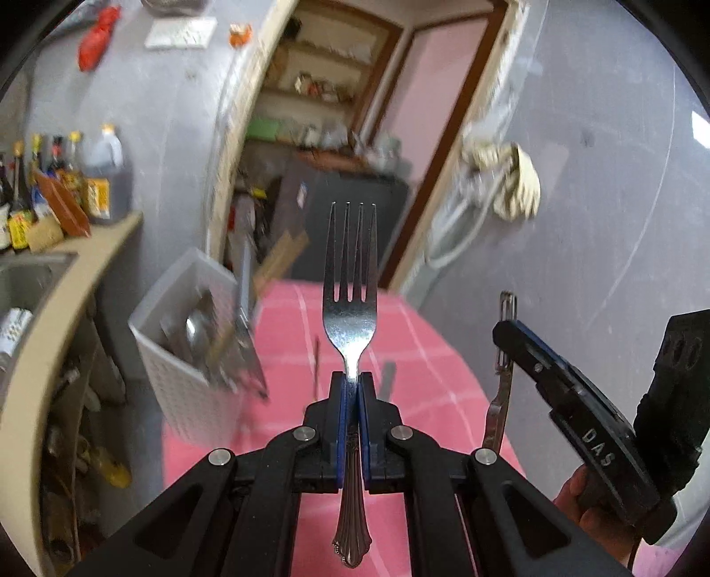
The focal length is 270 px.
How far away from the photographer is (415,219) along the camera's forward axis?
97.5 cm

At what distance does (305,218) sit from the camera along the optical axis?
1117mm

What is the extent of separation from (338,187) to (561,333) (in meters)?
0.98

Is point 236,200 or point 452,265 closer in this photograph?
point 452,265

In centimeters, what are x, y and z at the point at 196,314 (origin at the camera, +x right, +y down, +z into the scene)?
(-14.6, 0.5, 23.1)

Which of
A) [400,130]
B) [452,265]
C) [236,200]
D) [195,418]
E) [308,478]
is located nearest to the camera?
[308,478]

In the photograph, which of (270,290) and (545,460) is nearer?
(270,290)

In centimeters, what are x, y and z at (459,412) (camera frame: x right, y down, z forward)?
(16.5, 15.7, 37.4)

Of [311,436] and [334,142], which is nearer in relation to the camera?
[311,436]

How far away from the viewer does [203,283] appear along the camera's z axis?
23.8cm

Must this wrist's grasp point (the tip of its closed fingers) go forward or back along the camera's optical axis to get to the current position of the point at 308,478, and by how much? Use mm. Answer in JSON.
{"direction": "back", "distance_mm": 67}

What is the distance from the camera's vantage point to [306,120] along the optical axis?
161.5 cm

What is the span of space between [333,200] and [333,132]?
2.957ft

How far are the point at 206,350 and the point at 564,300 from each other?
2.676 feet

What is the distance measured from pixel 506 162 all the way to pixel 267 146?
1.57 metres

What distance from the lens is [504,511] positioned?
4.3 centimetres

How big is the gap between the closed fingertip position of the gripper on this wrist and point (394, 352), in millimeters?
335

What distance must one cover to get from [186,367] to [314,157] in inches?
48.72

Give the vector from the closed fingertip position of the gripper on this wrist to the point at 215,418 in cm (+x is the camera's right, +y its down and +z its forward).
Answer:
(-11.1, 5.5, 6.2)

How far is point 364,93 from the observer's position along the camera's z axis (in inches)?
58.23

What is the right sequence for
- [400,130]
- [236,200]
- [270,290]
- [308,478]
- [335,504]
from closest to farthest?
[308,478]
[335,504]
[270,290]
[400,130]
[236,200]

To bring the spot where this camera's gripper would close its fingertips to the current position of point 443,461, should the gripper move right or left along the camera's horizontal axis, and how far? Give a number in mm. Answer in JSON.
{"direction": "right", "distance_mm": 25}

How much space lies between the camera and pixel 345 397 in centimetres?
9.7

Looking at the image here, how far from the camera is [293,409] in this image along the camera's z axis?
31.7cm

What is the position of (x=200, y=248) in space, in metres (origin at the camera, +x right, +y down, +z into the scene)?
(-0.431, -0.174, 0.687)

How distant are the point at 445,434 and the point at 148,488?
0.95m

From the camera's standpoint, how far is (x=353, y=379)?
0.11 metres
